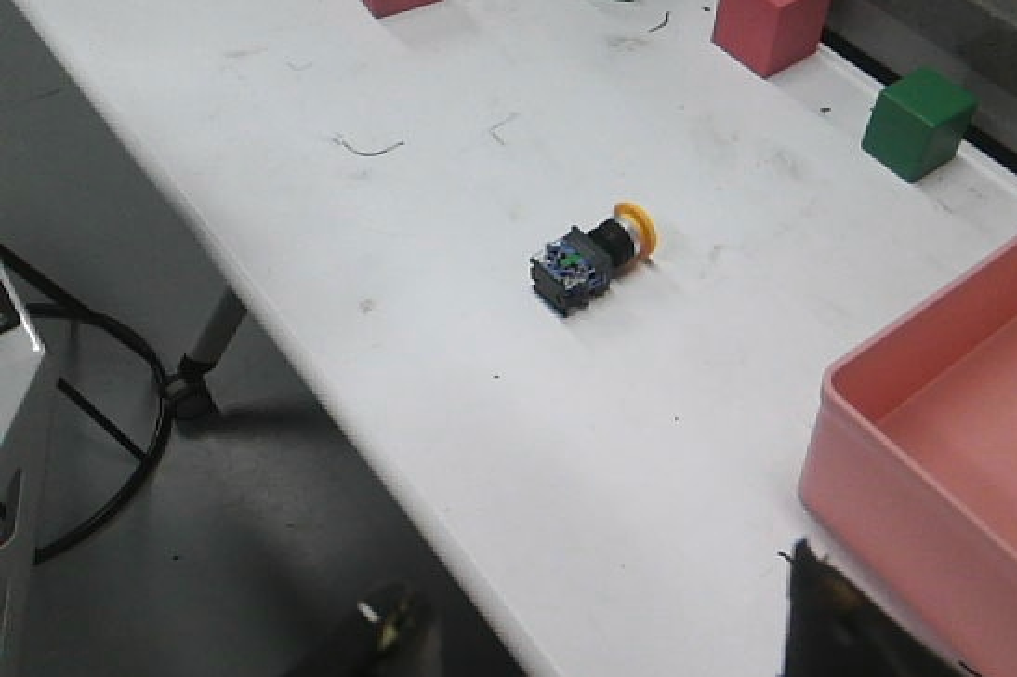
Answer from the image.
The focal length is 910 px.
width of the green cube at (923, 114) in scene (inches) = 2.5
